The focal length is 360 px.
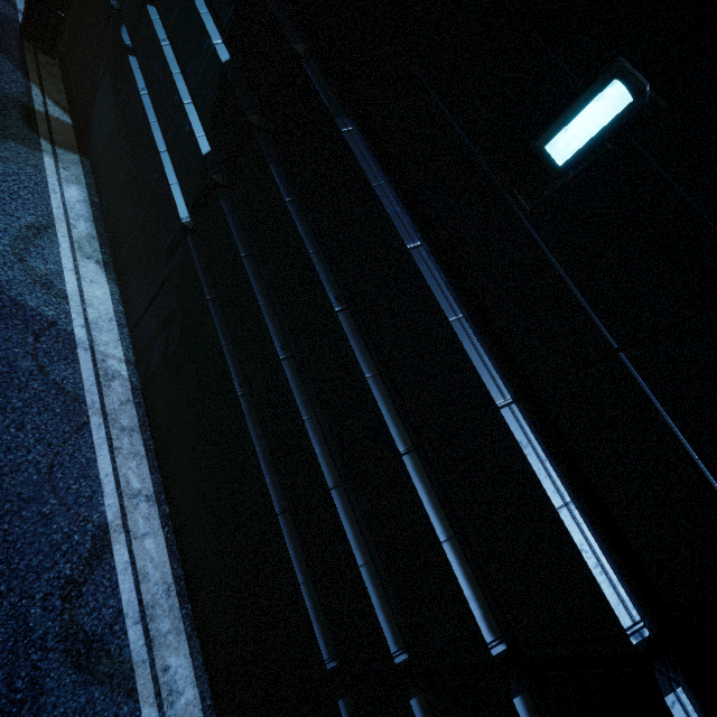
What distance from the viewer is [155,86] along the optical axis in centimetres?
606

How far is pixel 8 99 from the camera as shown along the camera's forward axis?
8.03 meters

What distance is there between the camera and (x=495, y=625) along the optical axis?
2.69 metres

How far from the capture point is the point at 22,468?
505 cm

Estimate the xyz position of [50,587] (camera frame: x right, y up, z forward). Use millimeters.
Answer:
(-3998, -2978, 4660)

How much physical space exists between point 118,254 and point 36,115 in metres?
4.33

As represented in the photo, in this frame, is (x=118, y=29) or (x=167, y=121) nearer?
(x=167, y=121)

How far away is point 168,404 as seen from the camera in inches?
241

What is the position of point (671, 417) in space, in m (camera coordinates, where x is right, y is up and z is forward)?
(1.92, -0.36, 2.20)

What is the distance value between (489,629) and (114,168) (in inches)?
394

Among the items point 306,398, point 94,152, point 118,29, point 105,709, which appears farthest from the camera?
point 94,152

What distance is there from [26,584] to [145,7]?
9240mm

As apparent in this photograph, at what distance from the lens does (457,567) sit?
2.81 meters

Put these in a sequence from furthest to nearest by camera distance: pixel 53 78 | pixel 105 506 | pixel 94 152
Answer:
pixel 53 78 > pixel 94 152 > pixel 105 506

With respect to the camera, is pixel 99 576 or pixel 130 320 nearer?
pixel 99 576

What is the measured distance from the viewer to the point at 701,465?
6.94ft

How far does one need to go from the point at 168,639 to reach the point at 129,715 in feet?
2.67

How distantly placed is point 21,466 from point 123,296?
3.59 m

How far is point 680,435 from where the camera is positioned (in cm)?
217

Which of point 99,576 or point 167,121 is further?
point 167,121

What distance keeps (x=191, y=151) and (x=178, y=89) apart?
46.7 inches

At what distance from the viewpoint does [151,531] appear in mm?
5754

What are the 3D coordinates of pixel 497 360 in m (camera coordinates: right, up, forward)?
(1.14, -0.01, 2.94)
